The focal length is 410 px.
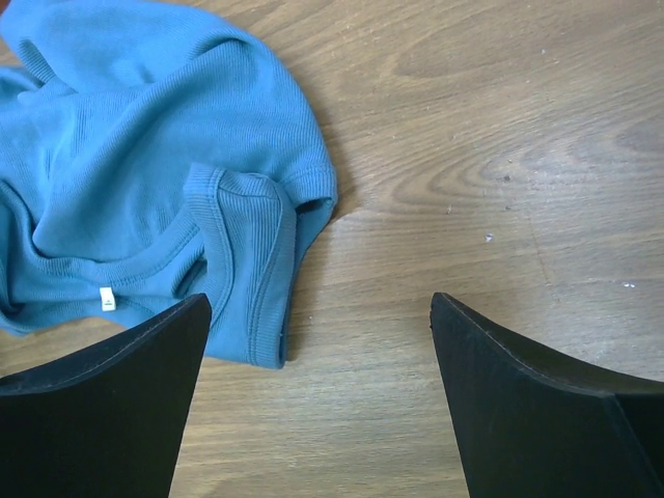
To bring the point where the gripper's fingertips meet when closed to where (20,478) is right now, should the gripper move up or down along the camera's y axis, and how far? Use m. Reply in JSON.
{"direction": "down", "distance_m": 0.016}

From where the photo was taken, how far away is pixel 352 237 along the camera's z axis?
23.5 cm

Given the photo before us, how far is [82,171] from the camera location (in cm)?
24.8

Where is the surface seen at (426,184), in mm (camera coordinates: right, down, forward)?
(50, -36, 220)

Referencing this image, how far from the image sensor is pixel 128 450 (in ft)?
0.302

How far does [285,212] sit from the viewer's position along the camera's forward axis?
214 mm

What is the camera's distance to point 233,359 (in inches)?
9.74

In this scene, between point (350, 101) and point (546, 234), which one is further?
point (350, 101)

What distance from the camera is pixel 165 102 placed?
23.8 cm

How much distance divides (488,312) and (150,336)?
16.4cm

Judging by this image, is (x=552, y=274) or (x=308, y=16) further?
(x=308, y=16)

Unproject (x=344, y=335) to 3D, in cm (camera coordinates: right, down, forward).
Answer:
(0.6, 4.9, 23.6)

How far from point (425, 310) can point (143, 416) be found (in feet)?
0.507

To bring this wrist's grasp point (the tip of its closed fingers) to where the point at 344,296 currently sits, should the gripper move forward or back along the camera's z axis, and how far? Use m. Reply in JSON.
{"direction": "forward", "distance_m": 0.087}

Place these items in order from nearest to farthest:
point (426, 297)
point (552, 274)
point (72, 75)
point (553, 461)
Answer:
point (553, 461)
point (552, 274)
point (426, 297)
point (72, 75)

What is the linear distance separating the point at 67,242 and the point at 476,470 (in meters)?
0.291

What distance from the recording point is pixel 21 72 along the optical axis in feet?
1.029

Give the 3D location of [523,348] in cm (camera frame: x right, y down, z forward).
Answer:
(4.2, 2.2, 9.1)

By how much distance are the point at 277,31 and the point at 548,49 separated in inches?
6.14

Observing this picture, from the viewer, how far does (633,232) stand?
7.34 inches

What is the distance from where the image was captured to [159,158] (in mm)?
257

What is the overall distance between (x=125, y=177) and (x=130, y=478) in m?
0.214

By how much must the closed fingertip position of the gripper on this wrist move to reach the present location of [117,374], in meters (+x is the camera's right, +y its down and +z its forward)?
(-0.041, 0.007, -0.061)

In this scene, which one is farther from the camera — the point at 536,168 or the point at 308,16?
the point at 308,16

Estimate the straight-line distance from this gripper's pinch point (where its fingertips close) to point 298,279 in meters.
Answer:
0.099

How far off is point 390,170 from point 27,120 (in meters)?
0.247

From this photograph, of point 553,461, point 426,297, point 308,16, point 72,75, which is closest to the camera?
point 553,461
